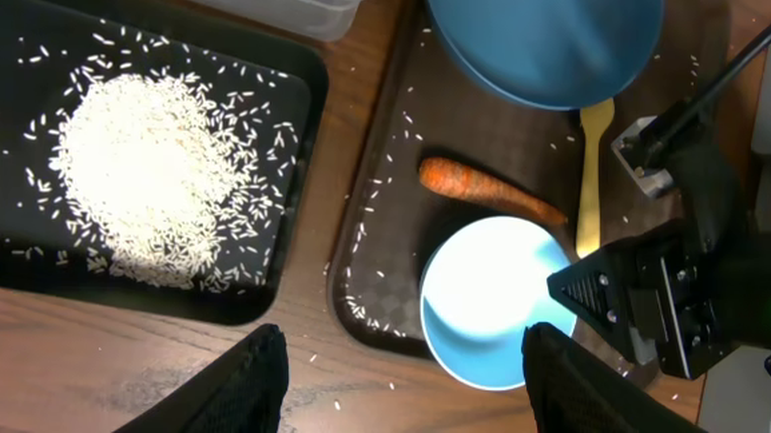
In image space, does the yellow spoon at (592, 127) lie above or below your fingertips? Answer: Above.
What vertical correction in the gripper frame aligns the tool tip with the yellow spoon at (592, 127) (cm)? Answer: 4.1 centimetres down.
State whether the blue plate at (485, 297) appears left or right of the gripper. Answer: Right.
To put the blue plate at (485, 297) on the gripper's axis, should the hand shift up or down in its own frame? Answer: Down.
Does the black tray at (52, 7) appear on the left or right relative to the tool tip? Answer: Left.
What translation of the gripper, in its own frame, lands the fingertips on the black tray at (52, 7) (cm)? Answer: 23.3 centimetres left, 5.7 centimetres up and 24.1 centimetres forward.
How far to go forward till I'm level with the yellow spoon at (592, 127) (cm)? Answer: Roughly 29.0 centimetres.
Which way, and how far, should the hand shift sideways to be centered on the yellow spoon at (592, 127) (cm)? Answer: 16.5 centimetres right.
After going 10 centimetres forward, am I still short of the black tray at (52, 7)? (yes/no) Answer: Yes.
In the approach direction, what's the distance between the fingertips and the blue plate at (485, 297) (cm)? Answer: Roughly 20.0 centimetres.
